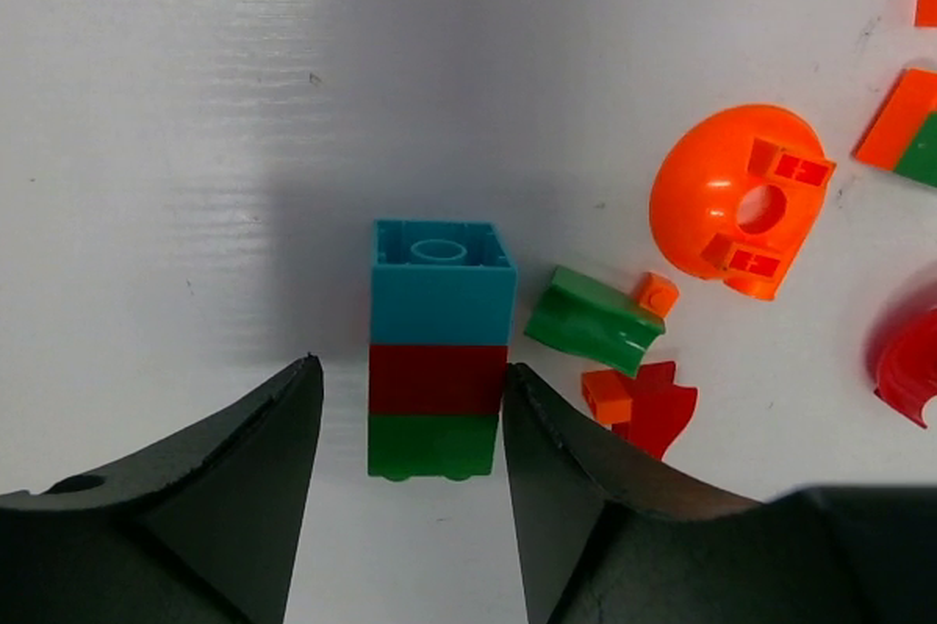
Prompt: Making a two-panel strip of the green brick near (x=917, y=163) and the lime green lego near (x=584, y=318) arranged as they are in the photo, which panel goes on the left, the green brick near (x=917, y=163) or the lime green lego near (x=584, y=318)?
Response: the lime green lego

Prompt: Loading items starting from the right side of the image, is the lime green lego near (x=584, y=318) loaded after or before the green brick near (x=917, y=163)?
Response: after

